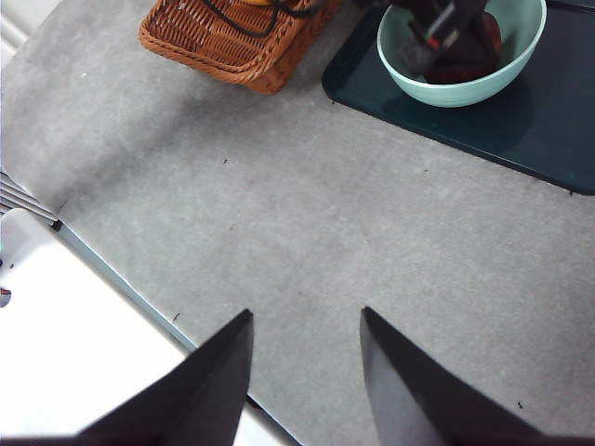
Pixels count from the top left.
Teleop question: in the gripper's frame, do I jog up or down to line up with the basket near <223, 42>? It's up.
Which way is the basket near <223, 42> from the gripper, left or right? Left, no doubt.
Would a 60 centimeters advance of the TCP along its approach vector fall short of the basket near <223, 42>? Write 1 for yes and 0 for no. 0
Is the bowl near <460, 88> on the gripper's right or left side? Right, as far as I can tell.
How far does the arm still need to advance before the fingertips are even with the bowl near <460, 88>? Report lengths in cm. About 20.7 centimeters along the axis.
